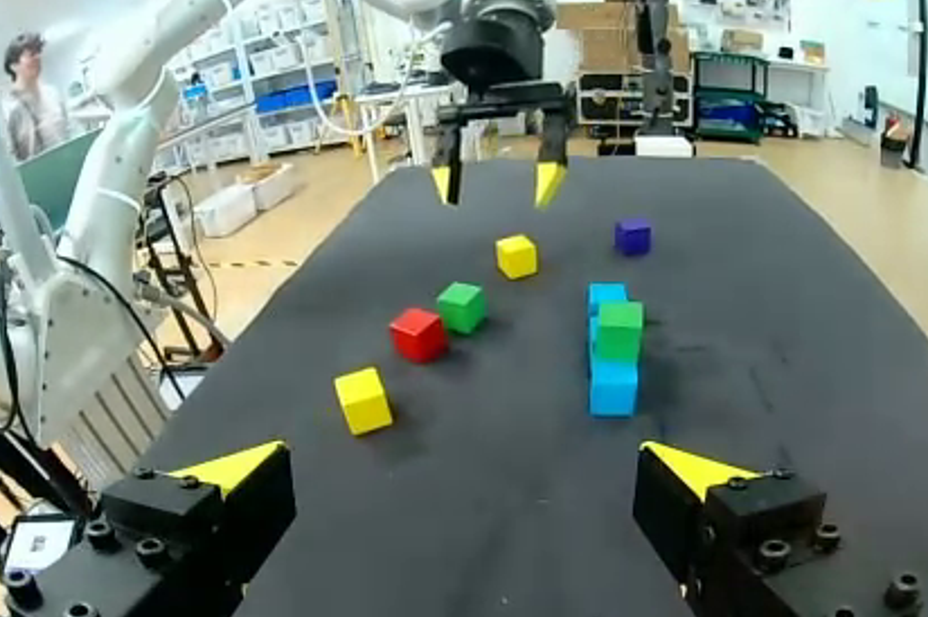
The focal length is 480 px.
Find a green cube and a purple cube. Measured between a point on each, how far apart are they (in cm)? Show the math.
Green cube: pixel (618, 320), depth ≈ 29.9 cm
Purple cube: pixel (634, 233), depth ≈ 48.2 cm
Gap across the image ≈ 10.6 cm
Depth gap = 48.2 - 29.9 = 18.3 cm
Distance = √(gap across the image² + depth gap²) = √(10.6² + 18.3²) = 21.1 cm
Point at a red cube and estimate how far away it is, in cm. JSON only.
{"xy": [417, 334], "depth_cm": 36.3}
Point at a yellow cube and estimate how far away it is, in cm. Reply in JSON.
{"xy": [359, 390], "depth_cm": 30.9}
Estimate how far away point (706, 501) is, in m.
0.069
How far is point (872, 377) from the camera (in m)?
0.281
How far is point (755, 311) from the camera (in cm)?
37.9
